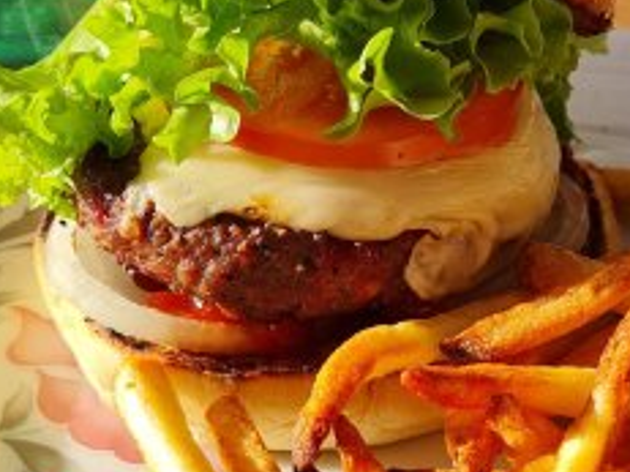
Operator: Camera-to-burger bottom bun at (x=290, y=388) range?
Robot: 447 millimeters
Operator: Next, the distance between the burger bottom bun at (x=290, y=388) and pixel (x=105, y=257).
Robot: 51 millimeters
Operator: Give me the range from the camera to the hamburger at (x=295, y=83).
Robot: 466 millimeters
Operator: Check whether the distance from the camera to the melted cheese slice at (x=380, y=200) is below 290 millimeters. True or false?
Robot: false
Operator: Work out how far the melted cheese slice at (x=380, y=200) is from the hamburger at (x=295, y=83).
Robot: 30 millimeters
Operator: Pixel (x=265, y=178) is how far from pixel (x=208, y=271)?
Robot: 22 millimeters
